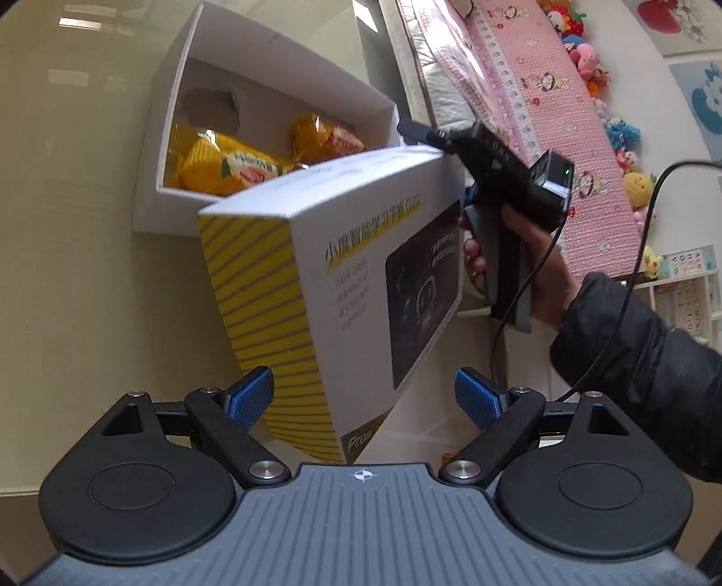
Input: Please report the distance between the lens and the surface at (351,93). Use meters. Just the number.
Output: 0.310
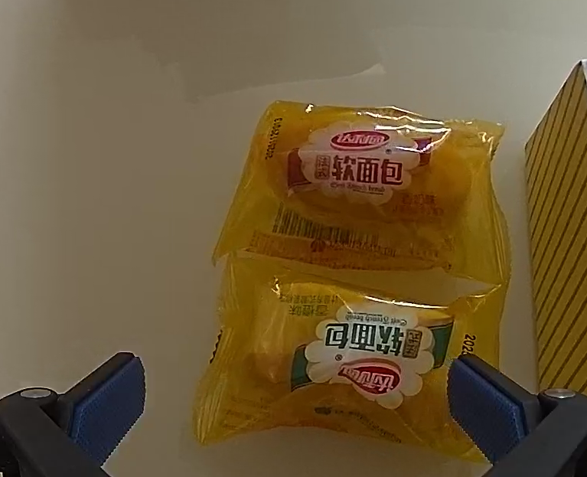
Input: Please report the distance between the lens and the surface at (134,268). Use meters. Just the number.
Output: 0.233
